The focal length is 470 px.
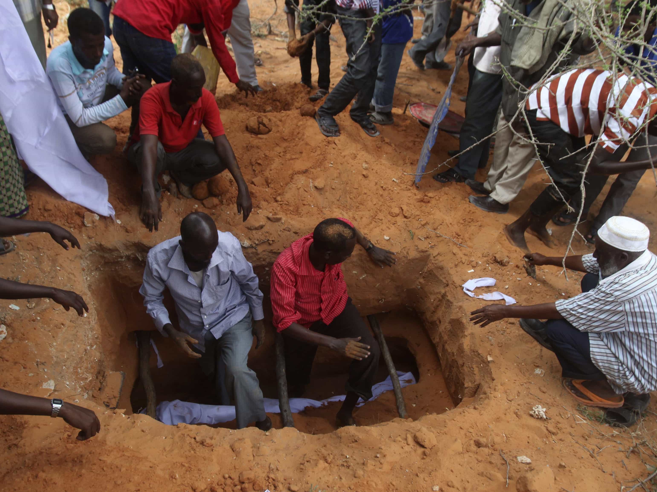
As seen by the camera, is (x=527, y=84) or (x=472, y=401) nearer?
(x=472, y=401)

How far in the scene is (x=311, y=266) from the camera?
9.59 feet

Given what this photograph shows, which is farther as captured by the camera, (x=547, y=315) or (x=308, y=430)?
(x=308, y=430)

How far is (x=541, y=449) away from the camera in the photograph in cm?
245

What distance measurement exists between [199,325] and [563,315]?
7.23 feet

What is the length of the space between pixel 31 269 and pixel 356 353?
7.04 ft

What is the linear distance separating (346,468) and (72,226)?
8.08 ft

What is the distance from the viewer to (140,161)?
3.17m

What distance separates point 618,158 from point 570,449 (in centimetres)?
244

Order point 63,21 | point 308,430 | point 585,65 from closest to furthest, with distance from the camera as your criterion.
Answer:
point 585,65 < point 308,430 < point 63,21

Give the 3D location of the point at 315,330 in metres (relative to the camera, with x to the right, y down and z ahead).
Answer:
(-0.09, 0.60, 3.33)

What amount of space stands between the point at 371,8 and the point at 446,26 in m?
2.89

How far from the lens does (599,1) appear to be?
74.7 inches

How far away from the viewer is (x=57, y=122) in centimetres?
309

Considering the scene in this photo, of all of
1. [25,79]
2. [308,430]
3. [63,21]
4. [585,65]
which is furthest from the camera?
[63,21]

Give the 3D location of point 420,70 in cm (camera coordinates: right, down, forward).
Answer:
(130, -250, 665)

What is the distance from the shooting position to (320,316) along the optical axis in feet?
10.5

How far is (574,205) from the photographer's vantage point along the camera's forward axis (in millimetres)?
4047

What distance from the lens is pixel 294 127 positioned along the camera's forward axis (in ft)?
13.9

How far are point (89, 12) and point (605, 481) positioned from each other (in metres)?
3.80

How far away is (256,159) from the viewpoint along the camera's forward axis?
4.00m

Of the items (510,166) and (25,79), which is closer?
(25,79)

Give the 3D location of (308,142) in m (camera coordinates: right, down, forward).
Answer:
(-0.17, -0.92, 4.12)
